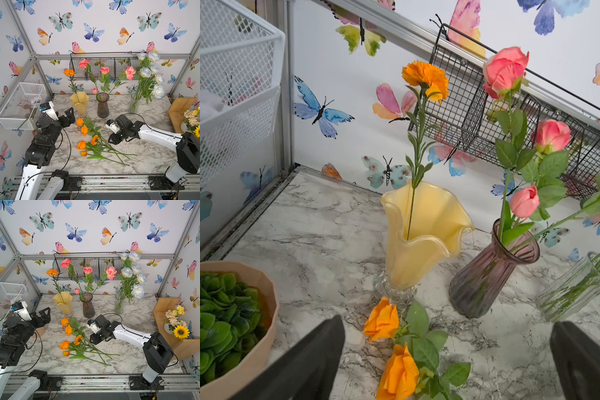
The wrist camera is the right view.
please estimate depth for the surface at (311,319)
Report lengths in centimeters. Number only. 42
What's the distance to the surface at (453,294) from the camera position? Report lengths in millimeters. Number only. 477
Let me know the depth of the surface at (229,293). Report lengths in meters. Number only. 0.32
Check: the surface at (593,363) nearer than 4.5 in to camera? Yes
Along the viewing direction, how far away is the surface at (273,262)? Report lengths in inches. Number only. 19
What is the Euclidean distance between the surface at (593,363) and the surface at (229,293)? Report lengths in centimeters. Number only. 38
